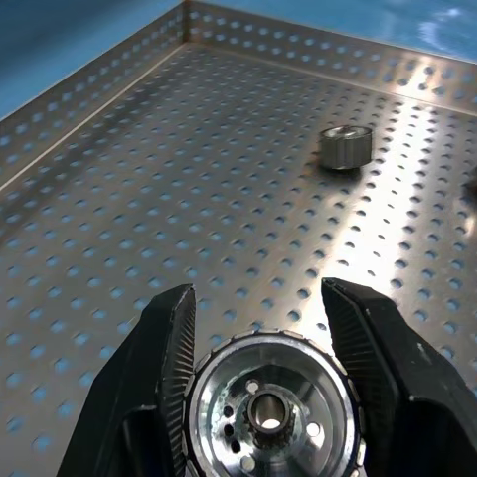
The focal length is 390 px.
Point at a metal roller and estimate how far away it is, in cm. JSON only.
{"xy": [345, 148], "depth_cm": 26.7}
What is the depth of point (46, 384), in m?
0.18
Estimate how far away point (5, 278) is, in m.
0.22
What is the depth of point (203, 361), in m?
0.09
